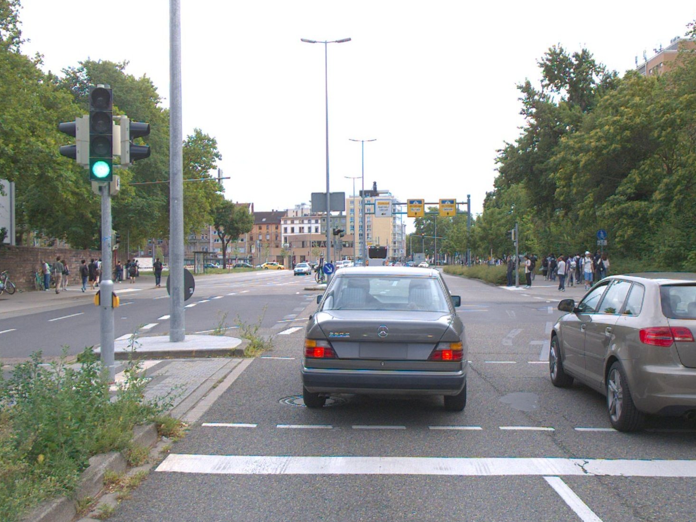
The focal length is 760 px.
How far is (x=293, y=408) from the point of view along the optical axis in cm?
804

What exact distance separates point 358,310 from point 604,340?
2.51 meters

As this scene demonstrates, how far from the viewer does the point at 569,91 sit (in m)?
65.6

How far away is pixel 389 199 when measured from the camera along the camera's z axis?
7749 cm

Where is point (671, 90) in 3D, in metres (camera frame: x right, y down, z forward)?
(16.86, -8.47, 39.18)

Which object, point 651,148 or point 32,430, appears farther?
point 651,148

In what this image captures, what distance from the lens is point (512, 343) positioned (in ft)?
46.4

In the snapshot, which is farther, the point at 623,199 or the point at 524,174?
the point at 524,174

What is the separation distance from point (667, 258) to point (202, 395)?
35.4 meters

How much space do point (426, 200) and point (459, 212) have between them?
368cm

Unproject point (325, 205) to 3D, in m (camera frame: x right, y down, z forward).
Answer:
(-1.17, -2.75, 39.73)

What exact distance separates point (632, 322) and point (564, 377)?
279 centimetres

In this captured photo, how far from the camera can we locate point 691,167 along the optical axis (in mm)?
41465

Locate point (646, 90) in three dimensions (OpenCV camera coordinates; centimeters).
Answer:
(1886, -1028, 4759)

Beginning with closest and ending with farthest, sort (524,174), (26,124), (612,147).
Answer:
1. (26,124)
2. (612,147)
3. (524,174)

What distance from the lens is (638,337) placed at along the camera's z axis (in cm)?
669

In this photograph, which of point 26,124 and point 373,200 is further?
point 373,200

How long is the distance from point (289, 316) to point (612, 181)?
115ft

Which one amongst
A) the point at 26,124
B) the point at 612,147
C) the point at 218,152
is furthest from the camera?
the point at 218,152

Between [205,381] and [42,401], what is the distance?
4.01m

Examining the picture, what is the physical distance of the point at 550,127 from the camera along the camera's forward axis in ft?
204

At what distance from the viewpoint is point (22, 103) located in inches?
1322

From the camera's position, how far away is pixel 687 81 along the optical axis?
3898cm
